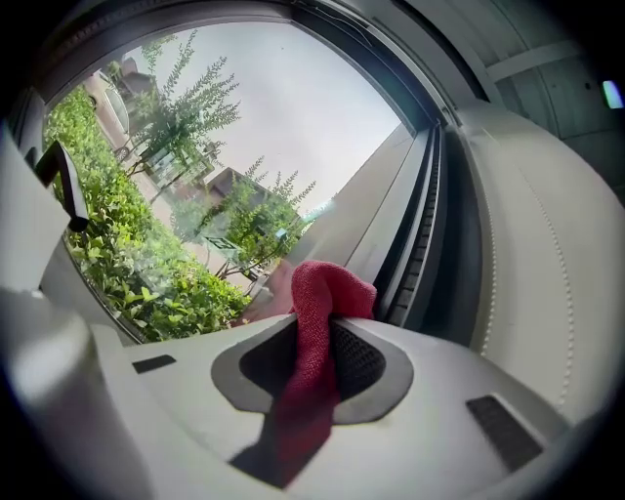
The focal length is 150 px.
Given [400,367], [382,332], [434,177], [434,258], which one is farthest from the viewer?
[434,177]

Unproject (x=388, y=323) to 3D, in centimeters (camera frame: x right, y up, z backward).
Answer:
(5.5, -5.9, -9.7)

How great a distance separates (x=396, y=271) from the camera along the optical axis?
121 millimetres

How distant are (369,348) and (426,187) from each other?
0.678 ft

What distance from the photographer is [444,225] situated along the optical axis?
0.136m

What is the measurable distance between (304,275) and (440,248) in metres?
0.139

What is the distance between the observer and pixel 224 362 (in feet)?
0.136

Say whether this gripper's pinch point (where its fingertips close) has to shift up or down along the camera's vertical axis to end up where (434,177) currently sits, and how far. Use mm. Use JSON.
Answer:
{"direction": "up", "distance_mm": 153}

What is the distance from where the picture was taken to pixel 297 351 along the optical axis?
0.088m

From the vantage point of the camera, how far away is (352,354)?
0.073 metres

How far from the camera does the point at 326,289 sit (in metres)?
0.100

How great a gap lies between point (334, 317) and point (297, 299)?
0.029 metres

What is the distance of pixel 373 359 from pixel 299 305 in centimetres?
5.6

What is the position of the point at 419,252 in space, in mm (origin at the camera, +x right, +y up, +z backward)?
(97, -7, -121)

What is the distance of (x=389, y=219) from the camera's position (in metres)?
0.170

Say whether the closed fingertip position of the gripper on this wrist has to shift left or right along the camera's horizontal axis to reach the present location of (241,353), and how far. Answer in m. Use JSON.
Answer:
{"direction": "left", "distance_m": 0.024}

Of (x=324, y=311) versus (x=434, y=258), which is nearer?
(x=324, y=311)

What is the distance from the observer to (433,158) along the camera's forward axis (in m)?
0.198

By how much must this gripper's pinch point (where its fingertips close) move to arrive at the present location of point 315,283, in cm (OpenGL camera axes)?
(0.8, 2.7, 0.7)

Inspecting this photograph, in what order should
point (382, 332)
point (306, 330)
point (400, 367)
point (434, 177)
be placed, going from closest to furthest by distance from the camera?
1. point (400, 367)
2. point (382, 332)
3. point (306, 330)
4. point (434, 177)

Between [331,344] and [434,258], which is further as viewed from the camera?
[434,258]

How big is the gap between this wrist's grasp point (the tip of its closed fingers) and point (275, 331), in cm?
3.7

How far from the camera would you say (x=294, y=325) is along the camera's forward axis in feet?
0.293

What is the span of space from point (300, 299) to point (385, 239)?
0.109 meters

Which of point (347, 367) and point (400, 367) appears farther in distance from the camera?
point (347, 367)

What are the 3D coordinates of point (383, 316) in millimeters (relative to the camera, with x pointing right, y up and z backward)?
(52, -55, -101)

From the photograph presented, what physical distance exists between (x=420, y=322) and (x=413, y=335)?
55mm
